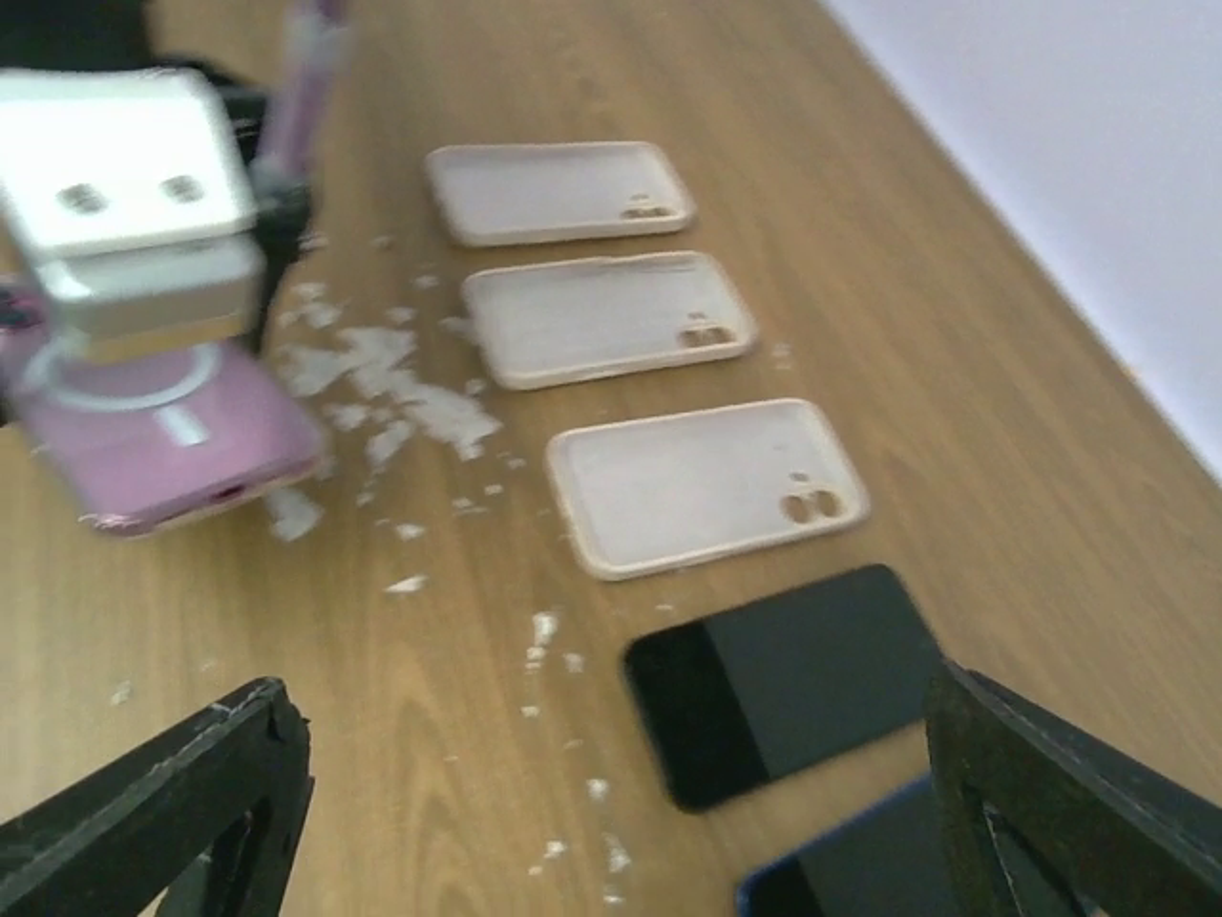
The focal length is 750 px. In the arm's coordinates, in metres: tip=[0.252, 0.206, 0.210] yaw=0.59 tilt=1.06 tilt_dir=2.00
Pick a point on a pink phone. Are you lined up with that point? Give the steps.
Pink phone: pixel (172, 438)
Spot straight below the gripper: (463, 865)
Error right in the picture ≈ -0.110 m
Error up in the picture ≈ 0.112 m
Picture right, in the arm's axes = (cos(yaw), sin(yaw)) = (cos(0.59), sin(0.59)) = (0.831, 0.556)
Picture up, in the arm's axes = (-sin(yaw), cos(yaw)) = (-0.556, 0.831)
Move = error right × picture right + error up × picture up = -0.110 × (0.831, 0.556) + 0.112 × (-0.556, 0.831) = (-0.154, 0.032) m
New position = tip + move = (0.252, 0.206) + (-0.154, 0.032) = (0.098, 0.238) m
Distance to move = √((-0.154)² + 0.032²) = 0.157 m
Lined up (within 0.02 m)? 0.157 ≥ 0.02, so no
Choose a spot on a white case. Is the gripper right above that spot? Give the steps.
White case: pixel (659, 495)
Spot straight below the gripper: (463, 865)
Error right in the picture ≈ 0.076 m
Error up in the picture ≈ 0.156 m
Picture right, in the arm's axes = (cos(yaw), sin(yaw)) = (cos(0.59), sin(0.59)) = (0.831, 0.556)
Picture up, in the arm's axes = (-sin(yaw), cos(yaw)) = (-0.556, 0.831)
Move = error right × picture right + error up × picture up = 0.076 × (0.831, 0.556) + 0.156 × (-0.556, 0.831) = (-0.024, 0.172) m
New position = tip + move = (0.252, 0.206) + (-0.024, 0.172) = (0.228, 0.378) m
Distance to move = √((-0.024)² + 0.172²) = 0.174 m
Lined up (within 0.02 m)? 0.174 ≥ 0.02, so no
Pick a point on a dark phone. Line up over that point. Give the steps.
Dark phone: pixel (757, 692)
Spot straight below the gripper: (463, 865)
Error right in the picture ≈ 0.113 m
Error up in the picture ≈ 0.065 m
Picture right, in the arm's axes = (cos(yaw), sin(yaw)) = (cos(0.59), sin(0.59)) = (0.831, 0.556)
Picture up, in the arm's axes = (-sin(yaw), cos(yaw)) = (-0.556, 0.831)
Move = error right × picture right + error up × picture up = 0.113 × (0.831, 0.556) + 0.065 × (-0.556, 0.831) = (0.058, 0.117) m
New position = tip + move = (0.252, 0.206) + (0.058, 0.117) = (0.310, 0.323) m
Distance to move = √(0.058² + 0.117²) = 0.131 m
Lined up before moving (within 0.02 m)? 0.131 ≥ 0.02, so no
